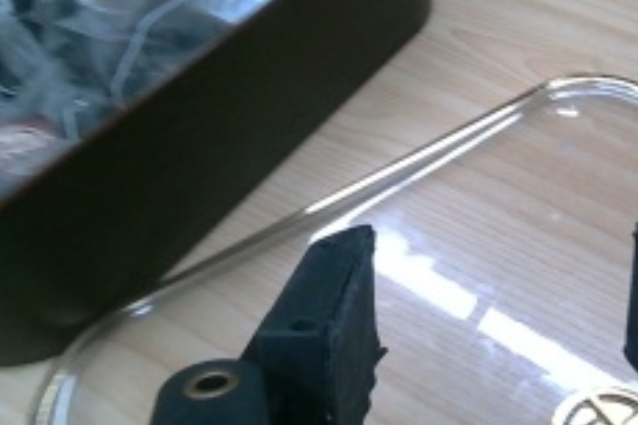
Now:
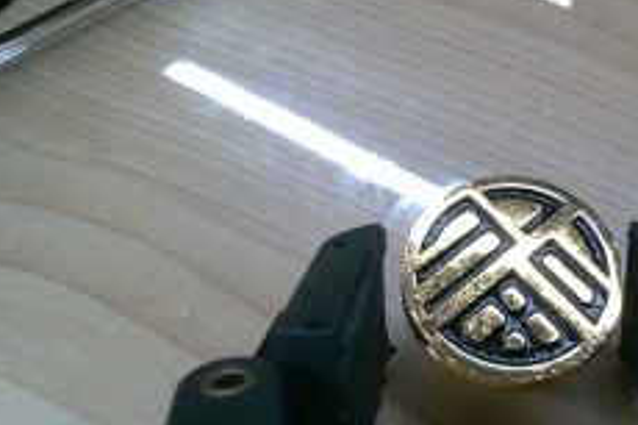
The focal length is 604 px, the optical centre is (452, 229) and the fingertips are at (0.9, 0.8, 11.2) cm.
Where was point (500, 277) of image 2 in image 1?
out of view
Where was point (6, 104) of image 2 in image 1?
[243, 287]
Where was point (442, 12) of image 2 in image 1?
[544, 238]
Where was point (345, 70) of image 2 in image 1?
[480, 280]
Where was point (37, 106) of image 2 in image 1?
[266, 291]
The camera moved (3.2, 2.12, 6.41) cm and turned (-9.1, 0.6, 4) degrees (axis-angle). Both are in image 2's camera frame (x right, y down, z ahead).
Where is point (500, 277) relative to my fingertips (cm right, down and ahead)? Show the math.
Match in image 1: out of view, so can't triangulate
Depth by eye ≈ 8.9 cm
Right of the camera = (x - centre x) × depth / focal length = (500 - 452) × 8.9 / 604 = 0.7 cm
Down from the camera = (y - centre y) × depth / focal length = (277 - 229) × 8.9 / 604 = 0.7 cm
From the fingertips = (right, down, depth) - fingertips = (0.7, 0.7, 8.9) - (0.9, 0.8, 11.2) = (-0.2, -0.1, -2.3) cm
Would closing now pinch that exact spot? yes
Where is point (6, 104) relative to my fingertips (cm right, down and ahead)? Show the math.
Match in image 1: (243, 287)
Lens distortion: small
Without the rotation = (243, 287) rotated by (9.1, -0.6, -4) degrees = (238, 206)
Parallax in x = 238 - 6 = 232 px
Pixels from centre = 238 - 452 = -214 px
Depth = (focal length × move right - pixels from centre × move ahead) / parallax = (604 × 3.2 - (-214) × 6.41) / 232 = (1932.8 - (-1371.74)) / 232 = 3304.54 / 232 = 14.2 cm
Right of the camera = (x - centre x) × depth / focal length = (6 - 452) × 14.2 / 604 = -10.5 cm
Down from the camera = (y - centre y) × depth / focal length = (104 - 229) × 14.2 / 604 = -2.9 cm
From the fingertips = (right, down, depth) - fingertips = (-10.5, -2.9, 14.2) - (0.9, 0.8, 11.2) = (-11.4, -3.7, 3.0) cm
Would closing now pinch that exact spot? no
